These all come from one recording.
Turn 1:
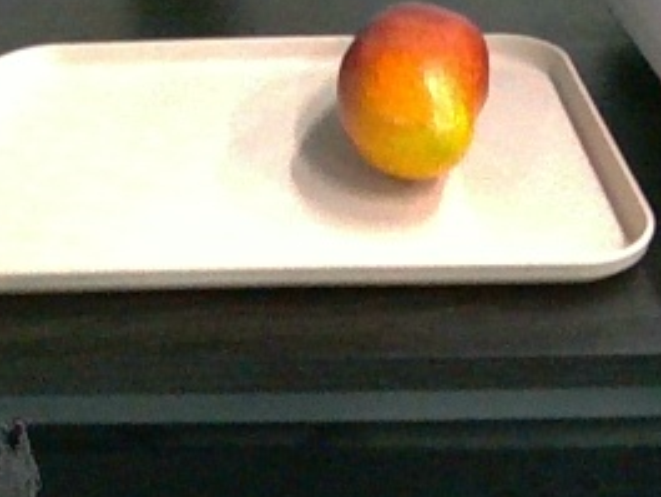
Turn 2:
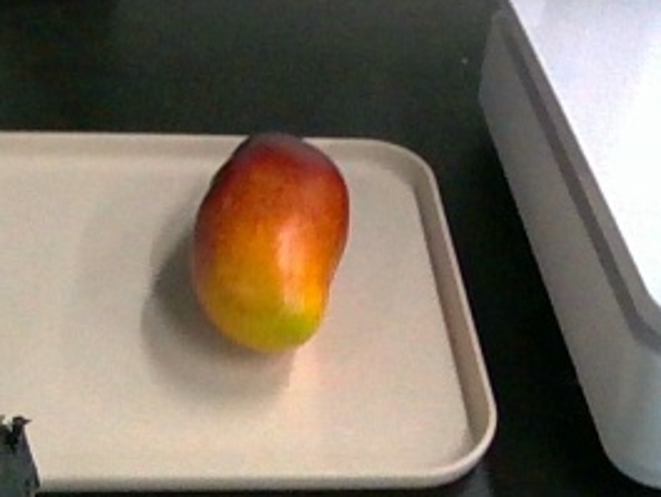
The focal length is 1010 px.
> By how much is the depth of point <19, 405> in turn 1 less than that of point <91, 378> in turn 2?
5.4 cm
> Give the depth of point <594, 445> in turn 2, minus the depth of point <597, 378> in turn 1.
5.5 cm
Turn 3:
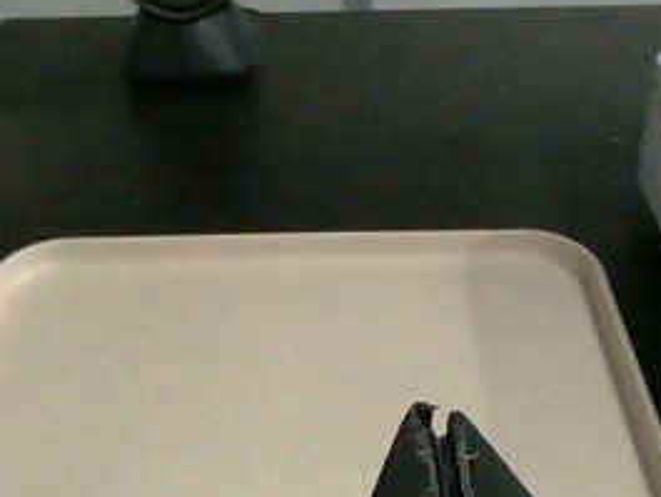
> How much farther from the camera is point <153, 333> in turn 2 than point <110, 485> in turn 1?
6.8 cm
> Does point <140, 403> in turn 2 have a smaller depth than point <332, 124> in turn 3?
yes
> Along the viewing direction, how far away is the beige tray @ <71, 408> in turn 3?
approx. 43.9 cm
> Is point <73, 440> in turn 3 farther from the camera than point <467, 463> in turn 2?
yes
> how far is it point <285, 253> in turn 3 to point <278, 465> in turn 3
approx. 14.4 cm
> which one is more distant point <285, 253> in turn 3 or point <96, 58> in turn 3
point <96, 58> in turn 3
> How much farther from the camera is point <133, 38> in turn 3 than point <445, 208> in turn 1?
29.1 cm
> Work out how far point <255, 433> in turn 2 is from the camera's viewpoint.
approx. 38.4 cm
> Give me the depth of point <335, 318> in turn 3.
approx. 48.1 cm
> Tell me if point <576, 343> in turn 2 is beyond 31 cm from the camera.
yes
